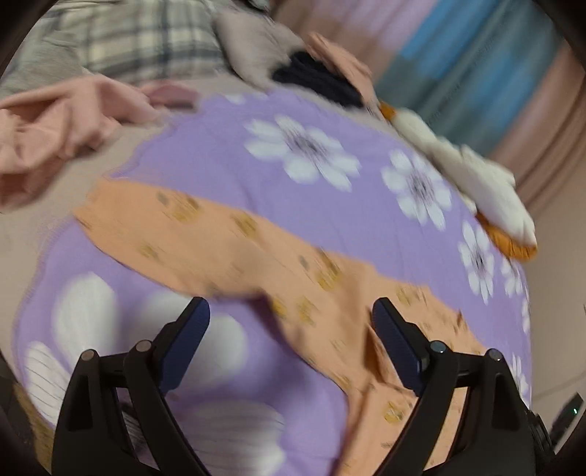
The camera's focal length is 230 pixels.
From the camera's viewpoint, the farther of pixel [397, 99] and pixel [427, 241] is pixel [397, 99].
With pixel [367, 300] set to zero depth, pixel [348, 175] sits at 20.5 cm.
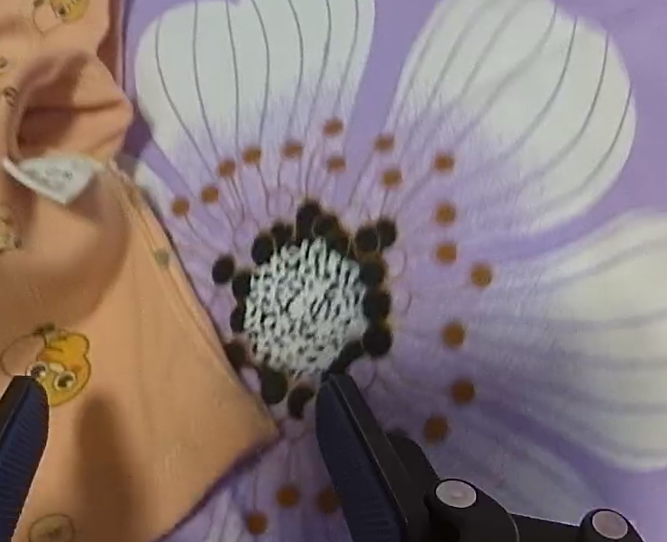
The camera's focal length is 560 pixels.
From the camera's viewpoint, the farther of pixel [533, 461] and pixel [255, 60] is pixel [255, 60].
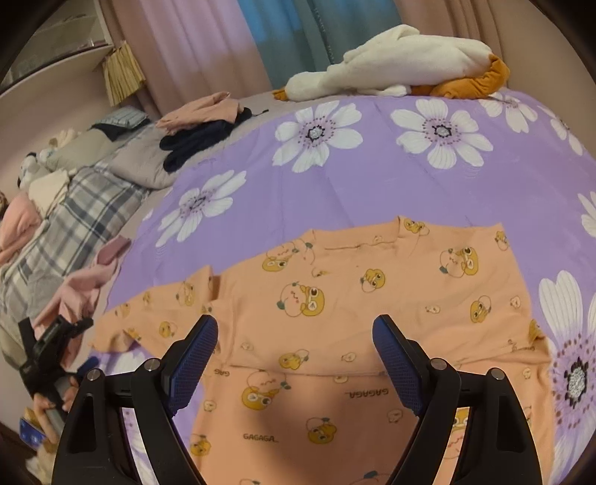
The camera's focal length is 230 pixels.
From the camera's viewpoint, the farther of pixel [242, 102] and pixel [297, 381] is pixel [242, 102].
